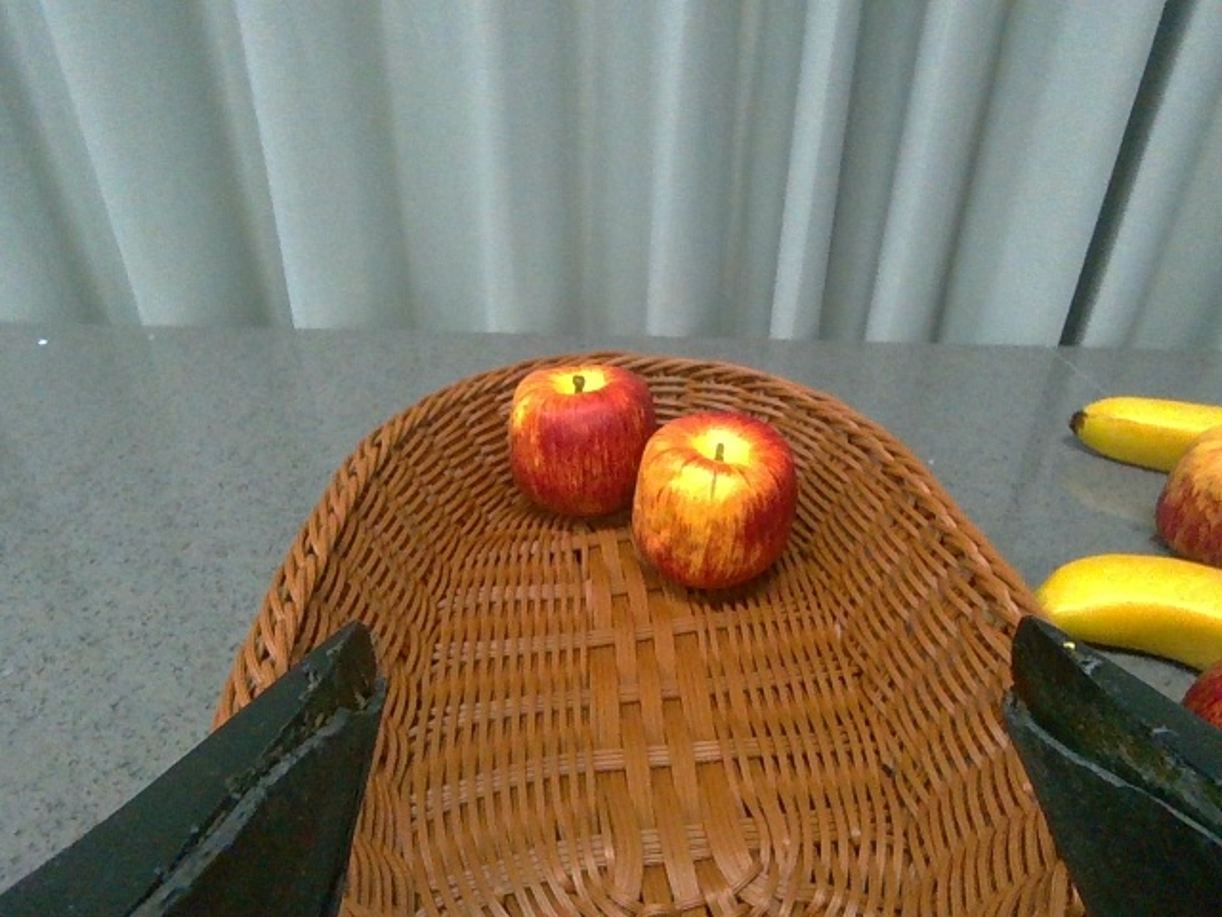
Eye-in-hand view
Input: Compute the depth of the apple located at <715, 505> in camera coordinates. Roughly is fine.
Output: about 11 in
